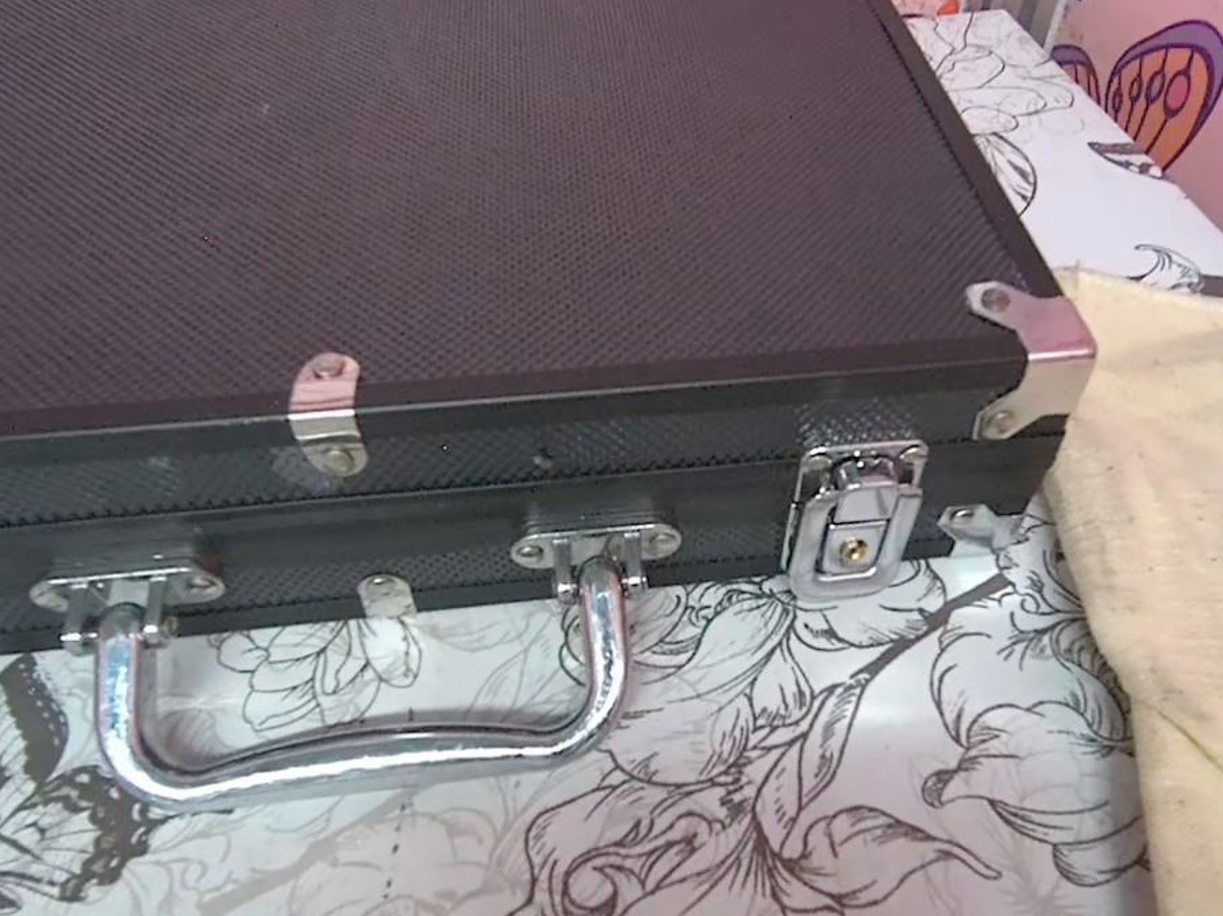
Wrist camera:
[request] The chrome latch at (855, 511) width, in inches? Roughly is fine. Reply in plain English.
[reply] I'd say 1 in.
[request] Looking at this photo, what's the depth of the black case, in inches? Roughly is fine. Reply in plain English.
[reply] The depth is 8 in.
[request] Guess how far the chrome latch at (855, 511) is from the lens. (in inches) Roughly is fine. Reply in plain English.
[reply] The depth is 7 in.
